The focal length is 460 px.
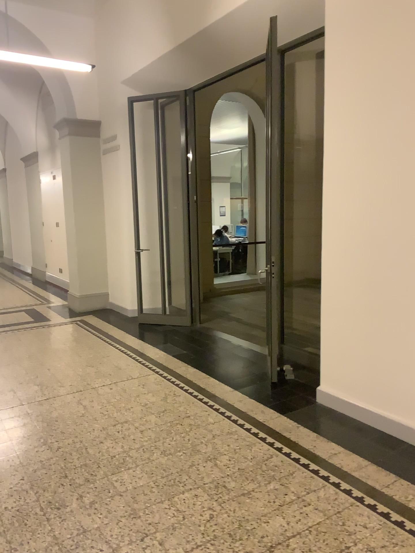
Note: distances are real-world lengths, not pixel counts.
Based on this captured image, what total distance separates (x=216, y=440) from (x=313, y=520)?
94 cm

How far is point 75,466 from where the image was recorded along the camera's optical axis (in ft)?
9.23

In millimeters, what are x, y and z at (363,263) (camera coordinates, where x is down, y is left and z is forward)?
(-49, -1119, 3285)

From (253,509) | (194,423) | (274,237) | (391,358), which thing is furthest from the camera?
(274,237)

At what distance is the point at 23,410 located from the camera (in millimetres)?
3650

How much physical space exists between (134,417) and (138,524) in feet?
4.00

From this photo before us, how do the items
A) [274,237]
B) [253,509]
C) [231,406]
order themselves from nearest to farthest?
[253,509] → [231,406] → [274,237]

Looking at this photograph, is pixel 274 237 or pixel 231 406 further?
pixel 274 237

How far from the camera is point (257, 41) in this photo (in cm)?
455

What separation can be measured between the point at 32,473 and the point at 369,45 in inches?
136

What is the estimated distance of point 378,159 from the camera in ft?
10.1

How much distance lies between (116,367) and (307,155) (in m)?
2.94

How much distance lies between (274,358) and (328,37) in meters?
2.97

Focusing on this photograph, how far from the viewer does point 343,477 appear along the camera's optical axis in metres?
2.64

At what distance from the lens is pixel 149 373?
173 inches

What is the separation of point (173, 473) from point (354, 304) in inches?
68.0

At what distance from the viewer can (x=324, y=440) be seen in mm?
3074

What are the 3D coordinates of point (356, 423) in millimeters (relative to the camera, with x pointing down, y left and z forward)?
(1103, -1081, 3311)

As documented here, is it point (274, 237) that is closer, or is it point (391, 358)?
point (391, 358)

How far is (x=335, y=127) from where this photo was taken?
3336 millimetres

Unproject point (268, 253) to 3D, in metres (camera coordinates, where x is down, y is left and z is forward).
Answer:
(-0.19, -0.65, 4.90)

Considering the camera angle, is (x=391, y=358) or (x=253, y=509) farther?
(x=391, y=358)

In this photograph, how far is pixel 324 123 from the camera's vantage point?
11.2 feet
